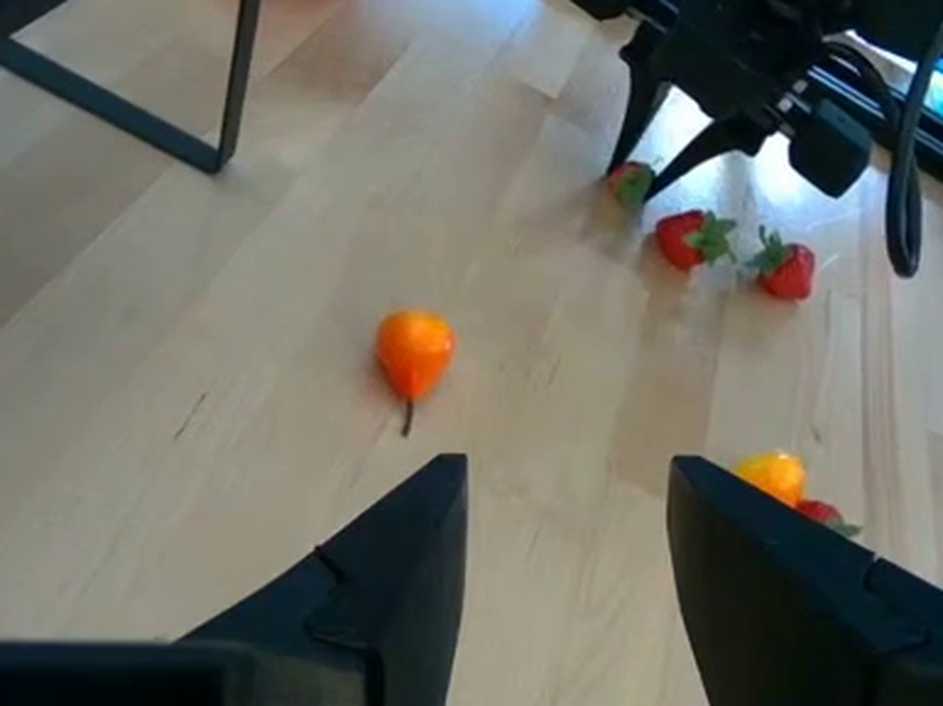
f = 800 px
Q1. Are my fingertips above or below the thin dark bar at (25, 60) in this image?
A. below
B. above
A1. A

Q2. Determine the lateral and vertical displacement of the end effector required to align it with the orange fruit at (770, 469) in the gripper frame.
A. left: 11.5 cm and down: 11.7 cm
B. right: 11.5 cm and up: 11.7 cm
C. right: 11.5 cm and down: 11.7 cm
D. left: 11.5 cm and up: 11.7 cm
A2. C

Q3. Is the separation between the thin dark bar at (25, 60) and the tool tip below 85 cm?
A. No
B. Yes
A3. B

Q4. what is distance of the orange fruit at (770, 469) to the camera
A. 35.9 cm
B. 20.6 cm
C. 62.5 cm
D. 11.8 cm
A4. A

